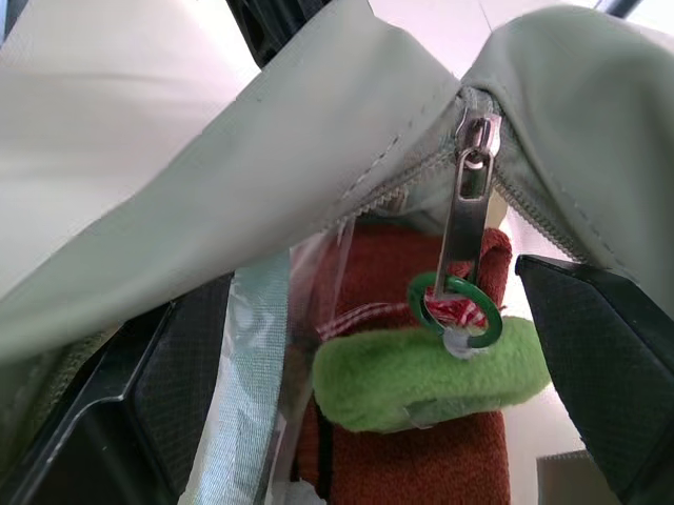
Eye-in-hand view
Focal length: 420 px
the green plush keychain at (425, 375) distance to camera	11.2 cm
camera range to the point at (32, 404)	6.4 cm
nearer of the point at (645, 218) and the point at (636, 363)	the point at (636, 363)
